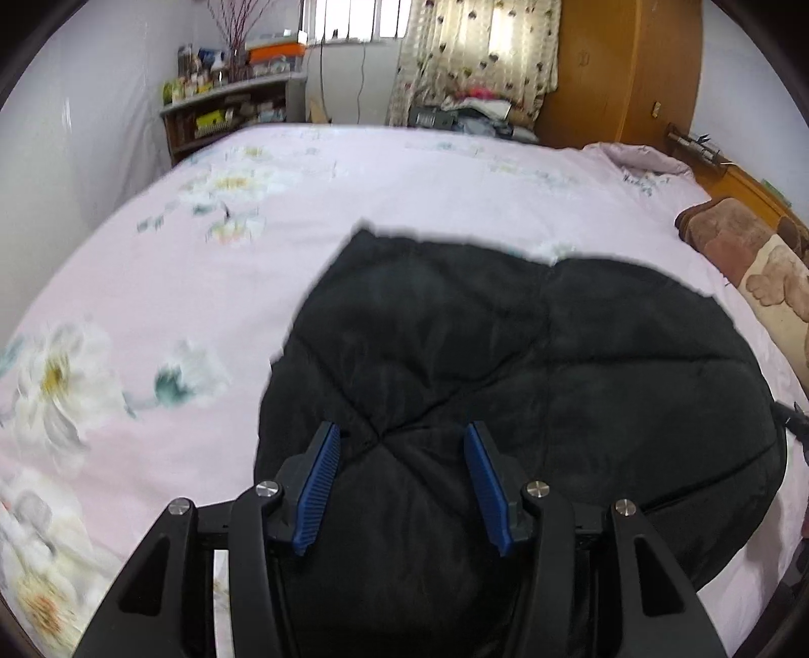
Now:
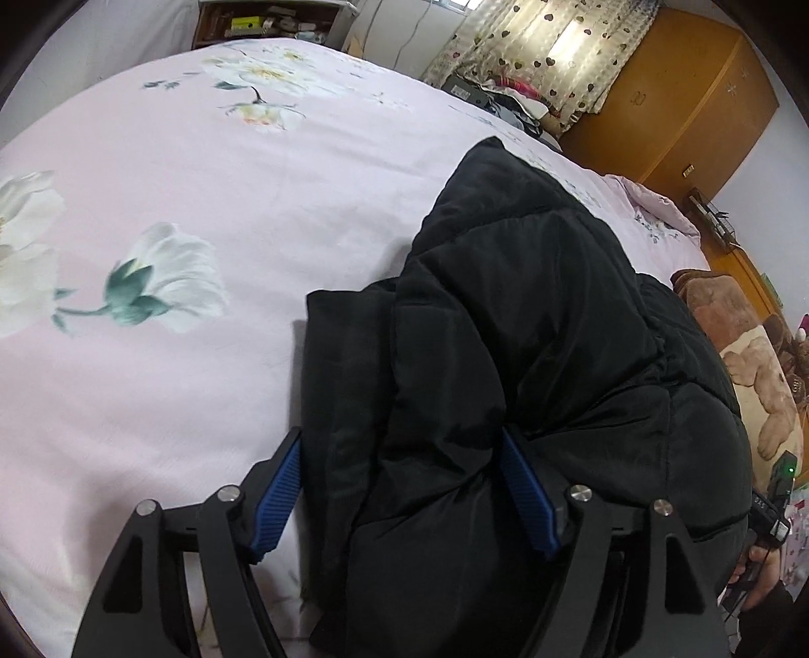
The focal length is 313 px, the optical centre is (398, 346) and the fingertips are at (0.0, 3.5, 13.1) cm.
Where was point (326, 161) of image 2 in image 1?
[284, 258]
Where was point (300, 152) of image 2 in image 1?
[265, 255]
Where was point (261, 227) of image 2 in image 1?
[245, 324]
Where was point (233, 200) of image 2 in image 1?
[222, 312]
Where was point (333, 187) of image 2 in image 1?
[291, 280]
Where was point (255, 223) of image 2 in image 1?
[239, 326]
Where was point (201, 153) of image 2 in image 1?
[194, 280]
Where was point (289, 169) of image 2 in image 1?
[259, 273]
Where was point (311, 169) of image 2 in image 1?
[276, 268]
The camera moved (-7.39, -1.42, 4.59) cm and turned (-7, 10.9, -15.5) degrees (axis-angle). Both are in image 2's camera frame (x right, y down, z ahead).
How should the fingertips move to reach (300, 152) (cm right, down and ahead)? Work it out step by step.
Same point in image 1: (265, 255)
Lens distortion: significant, but it mostly cancels in the depth
Without the rotation = (265, 255) rotated by (7, -10.9, 15.5) degrees = (219, 153)
Shift in x = 219 − 300 = -81 px
Pixels from centre = 219 − 398 = -179 px
Depth = (focal length × move right − pixels from centre × move ahead) ÷ shift = (313 × (-7.39) − (-179) × 4.59) ÷ (-81) = (-2313.07 − (-821.61)) ÷ (-81) = -1491.46 ÷ (-81) = 18.4 cm
Right of the camera ≈ -7.0 cm
Down from the camera ≈ -13.9 cm
Offset = (right, down, depth) − fingertips = (-7.0, -13.9, 18.4) − (0.0, 3.5, 13.1) = (-7.0, -17.4, 5.3) cm
Would the fingertips close on that exact spot? no
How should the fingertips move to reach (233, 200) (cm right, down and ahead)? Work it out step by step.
Same point in image 1: (222, 312)
Lens distortion: significant, but it mostly cancels in the depth
Without the rotation = (222, 312) rotated by (7, -10.9, 15.5) degrees = (151, 202)
Shift in x = 151 − 233 = -82 px
Pixels from centre = 151 − 398 = -247 px
Depth = (focal length × move right − pixels from centre × move ahead) ÷ shift = (313 × (-7.39) − (-247) × 4.59) ÷ (-82) = (-2313.07 − (-1133.73)) ÷ (-82) = -1179.34 ÷ (-82) = 14.4 cm
Right of the camera ≈ -9.3 cm
Down from the camera ≈ -8.2 cm
Offset = (right, down, depth) − fingertips = (-9.3, -8.2, 14.4) − (0.0, 3.5, 13.1) = (-9.3, -11.7, 1.3) cm
Would the fingertips close on that exact spot? no
